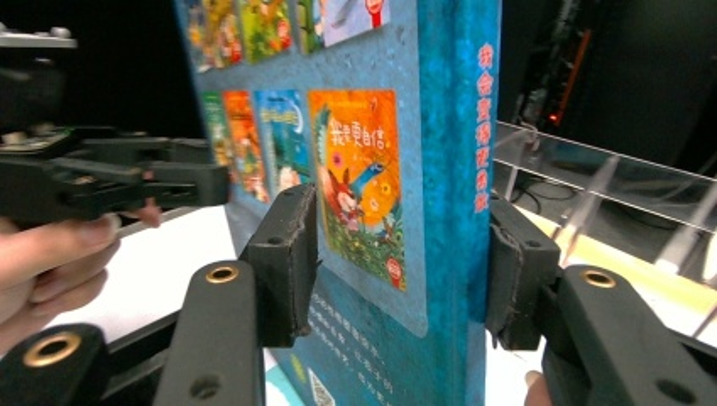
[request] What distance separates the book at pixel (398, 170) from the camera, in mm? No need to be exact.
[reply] ~83 mm.
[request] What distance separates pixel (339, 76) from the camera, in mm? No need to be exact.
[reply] ~92 mm.
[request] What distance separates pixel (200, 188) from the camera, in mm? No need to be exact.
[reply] ~208 mm.
